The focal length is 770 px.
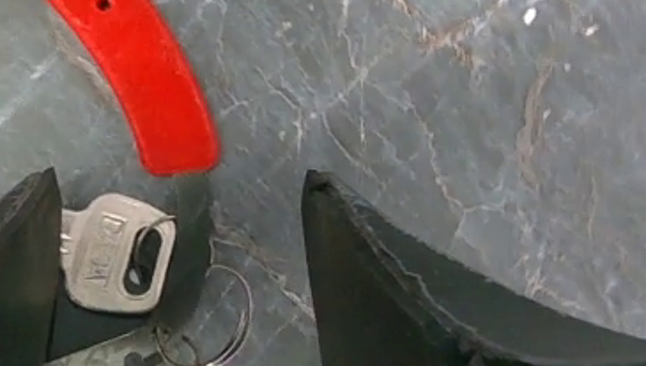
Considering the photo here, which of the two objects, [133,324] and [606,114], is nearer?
[133,324]

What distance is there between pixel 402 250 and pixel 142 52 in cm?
7.8

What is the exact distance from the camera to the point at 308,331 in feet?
0.59

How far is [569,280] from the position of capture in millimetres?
196

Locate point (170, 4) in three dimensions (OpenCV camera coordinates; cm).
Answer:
(-3.3, -3.9, 16.3)

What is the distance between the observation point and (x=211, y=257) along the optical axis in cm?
17.1

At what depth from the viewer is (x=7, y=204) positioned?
0.12 meters

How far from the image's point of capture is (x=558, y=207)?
0.635 ft

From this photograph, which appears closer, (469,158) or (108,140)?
(108,140)

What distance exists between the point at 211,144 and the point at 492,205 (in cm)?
6.8

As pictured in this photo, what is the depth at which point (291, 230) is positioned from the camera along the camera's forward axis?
6.92 inches

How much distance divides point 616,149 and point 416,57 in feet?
0.18

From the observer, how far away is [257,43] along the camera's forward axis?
169mm

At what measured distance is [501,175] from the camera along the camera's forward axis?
0.619 ft

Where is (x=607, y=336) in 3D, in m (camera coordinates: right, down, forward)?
(0.027, 0.014, 0.081)

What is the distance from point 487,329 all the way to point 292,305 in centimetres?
10.1

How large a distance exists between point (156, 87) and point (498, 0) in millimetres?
83

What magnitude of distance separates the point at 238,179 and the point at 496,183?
61 millimetres

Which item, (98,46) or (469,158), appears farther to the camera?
(469,158)

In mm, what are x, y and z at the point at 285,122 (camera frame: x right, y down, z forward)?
(-9, -14, 173)

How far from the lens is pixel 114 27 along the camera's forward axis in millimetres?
155
